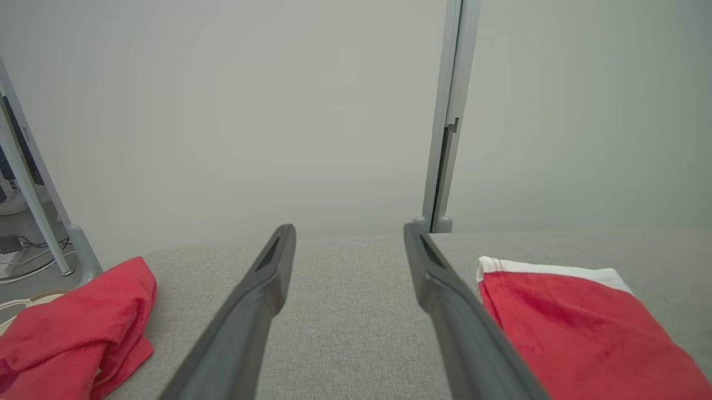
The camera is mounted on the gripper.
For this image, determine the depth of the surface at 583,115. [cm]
The surface at 583,115 sits about 66.1 centimeters away.
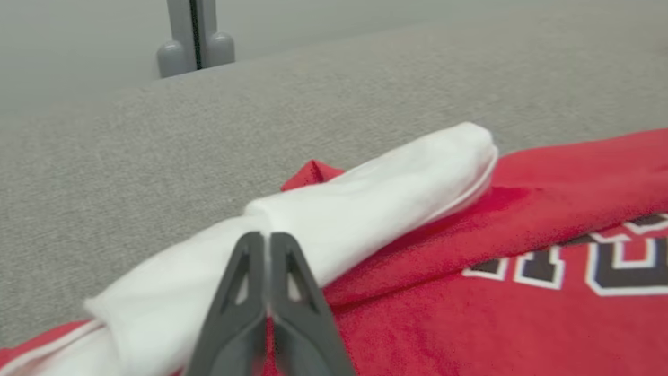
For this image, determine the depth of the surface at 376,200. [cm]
The surface at 376,200 sits about 13.1 centimeters away.
